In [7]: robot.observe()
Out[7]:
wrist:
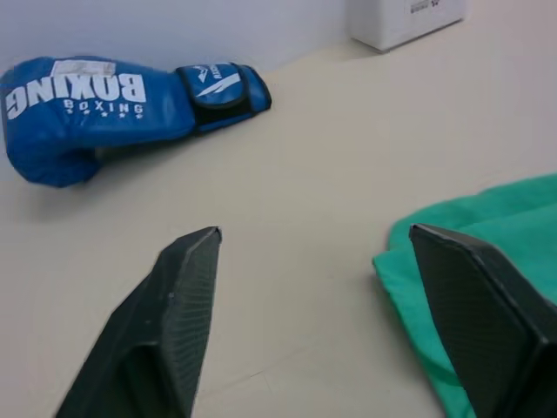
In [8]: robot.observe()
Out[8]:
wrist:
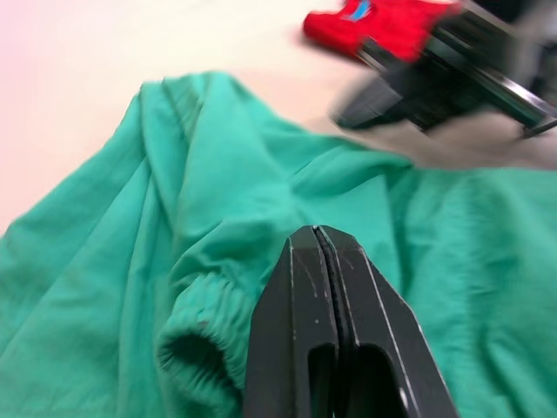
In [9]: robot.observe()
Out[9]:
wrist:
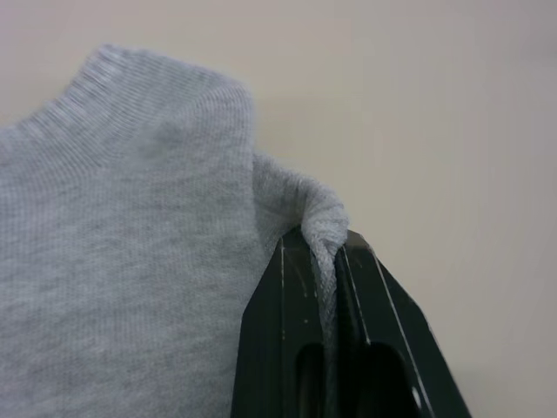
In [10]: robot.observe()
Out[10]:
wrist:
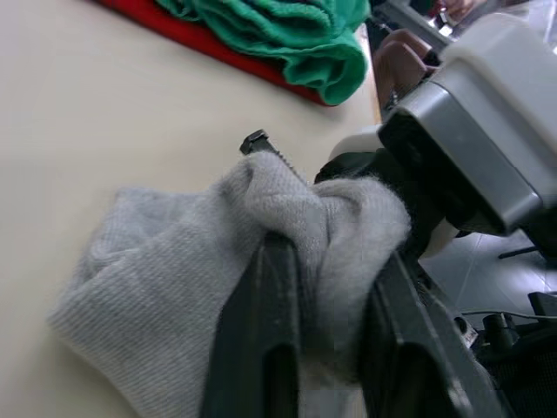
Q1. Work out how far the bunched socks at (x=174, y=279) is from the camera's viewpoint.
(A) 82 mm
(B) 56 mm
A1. (A)

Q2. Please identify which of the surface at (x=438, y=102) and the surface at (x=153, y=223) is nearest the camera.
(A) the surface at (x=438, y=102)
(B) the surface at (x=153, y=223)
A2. (A)

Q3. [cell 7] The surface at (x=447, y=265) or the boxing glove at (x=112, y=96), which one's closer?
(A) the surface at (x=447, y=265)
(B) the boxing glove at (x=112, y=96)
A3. (A)

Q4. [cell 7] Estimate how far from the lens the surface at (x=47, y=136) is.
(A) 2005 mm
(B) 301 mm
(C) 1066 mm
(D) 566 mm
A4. (B)

